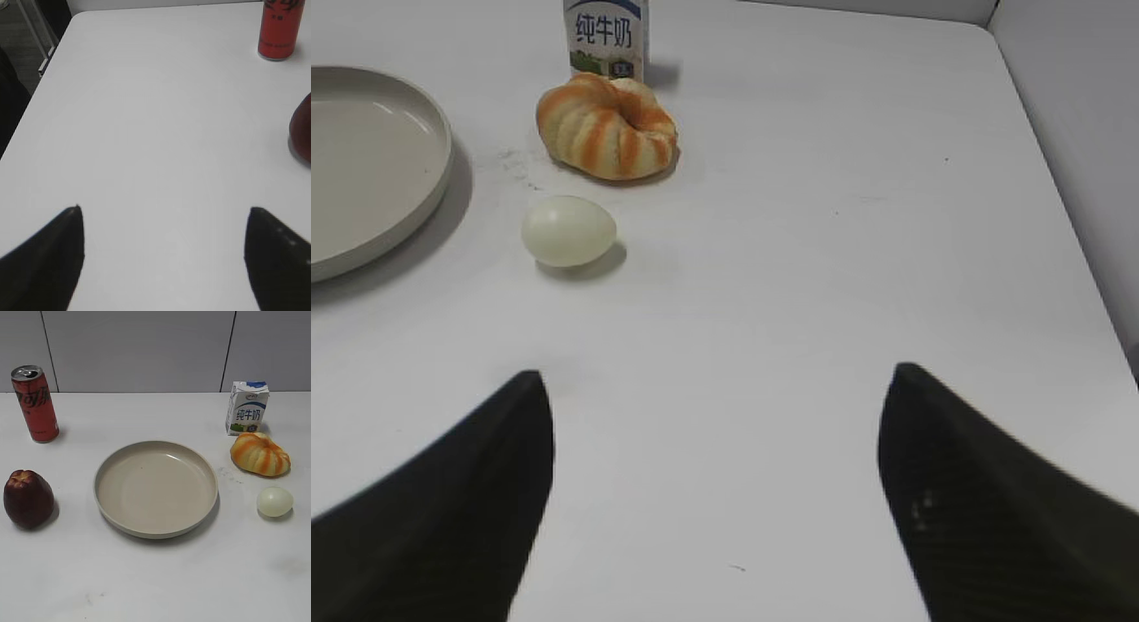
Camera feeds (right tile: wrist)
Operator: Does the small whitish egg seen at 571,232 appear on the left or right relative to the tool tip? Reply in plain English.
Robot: Left, that's it.
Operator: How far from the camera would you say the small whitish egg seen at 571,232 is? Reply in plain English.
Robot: Its depth is about 39.4 cm.
